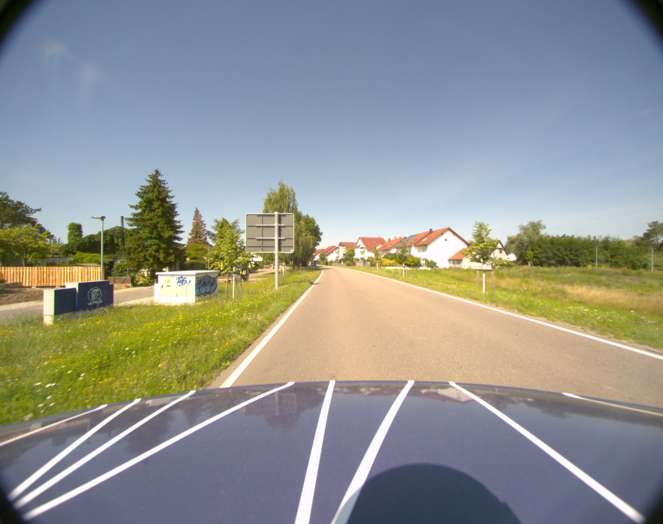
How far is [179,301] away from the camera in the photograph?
14.2m

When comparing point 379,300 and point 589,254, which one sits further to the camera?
point 589,254

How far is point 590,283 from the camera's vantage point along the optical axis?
101 feet

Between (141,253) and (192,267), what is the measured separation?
25.9 ft

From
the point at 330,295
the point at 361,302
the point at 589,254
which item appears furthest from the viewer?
the point at 589,254

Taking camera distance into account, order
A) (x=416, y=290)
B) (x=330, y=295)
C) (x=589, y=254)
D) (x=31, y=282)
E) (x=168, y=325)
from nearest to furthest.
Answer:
(x=168, y=325) → (x=330, y=295) → (x=416, y=290) → (x=31, y=282) → (x=589, y=254)

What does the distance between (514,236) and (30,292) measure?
100320 mm

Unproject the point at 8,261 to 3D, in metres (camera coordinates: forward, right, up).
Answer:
(22.80, -31.76, 0.28)

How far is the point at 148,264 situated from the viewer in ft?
87.2

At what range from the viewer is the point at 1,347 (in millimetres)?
5675

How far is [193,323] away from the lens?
19.3 ft

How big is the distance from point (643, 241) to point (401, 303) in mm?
118938

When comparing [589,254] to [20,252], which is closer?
[20,252]

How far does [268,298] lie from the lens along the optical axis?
387 inches

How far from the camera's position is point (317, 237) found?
53.6 meters

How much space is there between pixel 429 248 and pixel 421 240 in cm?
610

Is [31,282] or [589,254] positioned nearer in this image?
[31,282]

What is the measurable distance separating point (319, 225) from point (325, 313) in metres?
48.3

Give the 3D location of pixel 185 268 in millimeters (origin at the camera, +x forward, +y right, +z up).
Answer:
(35633, -22591, -598)

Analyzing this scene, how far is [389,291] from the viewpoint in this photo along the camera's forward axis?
1260cm

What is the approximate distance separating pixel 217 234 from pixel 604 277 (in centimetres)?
6707

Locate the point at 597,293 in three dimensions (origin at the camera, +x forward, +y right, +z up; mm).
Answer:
(23029, 26199, -2835)

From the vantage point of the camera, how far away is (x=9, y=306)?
47.0ft
